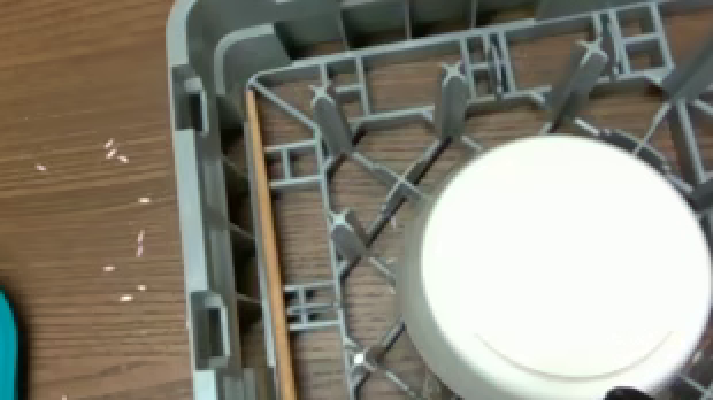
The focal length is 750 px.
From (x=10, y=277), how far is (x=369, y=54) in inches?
9.18

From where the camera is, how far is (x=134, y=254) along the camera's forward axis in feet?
1.30

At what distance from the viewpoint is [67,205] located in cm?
40.5

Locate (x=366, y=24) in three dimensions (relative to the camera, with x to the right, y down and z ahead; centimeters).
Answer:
(0.4, -8.7, 36.9)

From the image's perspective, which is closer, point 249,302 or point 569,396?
point 569,396

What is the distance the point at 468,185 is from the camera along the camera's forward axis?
29.1 centimetres

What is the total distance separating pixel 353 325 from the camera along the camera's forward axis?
14.78 inches

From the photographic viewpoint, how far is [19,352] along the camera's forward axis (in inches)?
15.29

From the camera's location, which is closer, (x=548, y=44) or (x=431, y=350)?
(x=431, y=350)

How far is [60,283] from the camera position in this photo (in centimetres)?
39.5

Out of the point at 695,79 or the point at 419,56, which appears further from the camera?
the point at 419,56

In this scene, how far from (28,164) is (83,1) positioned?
106mm

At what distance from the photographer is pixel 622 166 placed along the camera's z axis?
0.29m

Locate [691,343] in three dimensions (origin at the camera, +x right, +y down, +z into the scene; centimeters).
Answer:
(11.1, 4.8, 27.7)

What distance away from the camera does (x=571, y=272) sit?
0.922 feet

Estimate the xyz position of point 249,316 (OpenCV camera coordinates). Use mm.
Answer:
(-51, 55, 353)

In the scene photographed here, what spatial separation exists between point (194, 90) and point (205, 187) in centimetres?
4.4

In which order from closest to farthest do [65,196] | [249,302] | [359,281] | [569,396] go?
[569,396]
[249,302]
[359,281]
[65,196]

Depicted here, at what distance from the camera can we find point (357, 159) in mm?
384

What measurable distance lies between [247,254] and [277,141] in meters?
0.07

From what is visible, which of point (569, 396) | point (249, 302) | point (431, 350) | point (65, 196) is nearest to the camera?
point (569, 396)

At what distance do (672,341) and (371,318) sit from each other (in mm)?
140

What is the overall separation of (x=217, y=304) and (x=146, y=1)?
22.3 centimetres
